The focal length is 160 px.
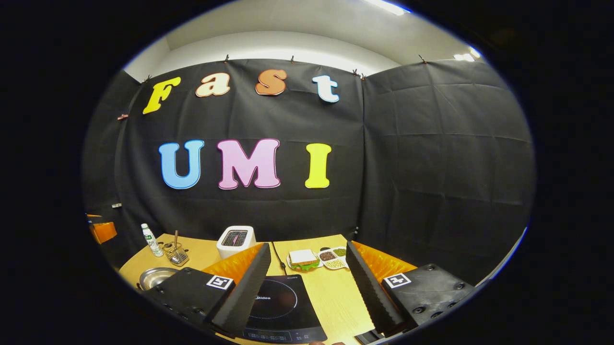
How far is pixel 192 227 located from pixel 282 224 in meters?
0.638

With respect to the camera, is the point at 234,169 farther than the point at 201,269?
Yes

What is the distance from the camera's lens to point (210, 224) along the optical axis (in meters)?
0.812

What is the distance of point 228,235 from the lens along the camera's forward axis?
1.787 ft

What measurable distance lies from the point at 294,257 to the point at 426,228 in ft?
2.586

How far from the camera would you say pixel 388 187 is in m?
0.959

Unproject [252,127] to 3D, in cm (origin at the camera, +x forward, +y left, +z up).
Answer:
(84.3, 33.0, 33.2)

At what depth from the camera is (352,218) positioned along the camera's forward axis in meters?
1.143

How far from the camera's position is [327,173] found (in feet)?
3.391

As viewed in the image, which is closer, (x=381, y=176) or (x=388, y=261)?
(x=388, y=261)

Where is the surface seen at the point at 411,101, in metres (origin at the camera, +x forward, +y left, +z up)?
(0.674, -0.626, 0.518)

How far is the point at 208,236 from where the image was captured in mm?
807

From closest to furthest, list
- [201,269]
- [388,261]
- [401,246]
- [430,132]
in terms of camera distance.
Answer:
1. [388,261]
2. [201,269]
3. [430,132]
4. [401,246]

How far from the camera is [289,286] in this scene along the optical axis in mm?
380

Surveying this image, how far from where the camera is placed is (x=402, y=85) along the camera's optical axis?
27.00 inches

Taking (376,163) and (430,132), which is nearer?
(430,132)

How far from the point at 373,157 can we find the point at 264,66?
1082 millimetres

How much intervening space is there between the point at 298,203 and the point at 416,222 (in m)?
0.787

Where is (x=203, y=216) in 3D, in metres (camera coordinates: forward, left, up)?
(0.793, 0.667, -0.290)

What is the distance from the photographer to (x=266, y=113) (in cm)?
85.9

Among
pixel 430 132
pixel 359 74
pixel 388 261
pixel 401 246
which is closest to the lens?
pixel 388 261

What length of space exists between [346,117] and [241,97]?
2.395ft

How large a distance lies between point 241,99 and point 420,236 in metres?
1.494
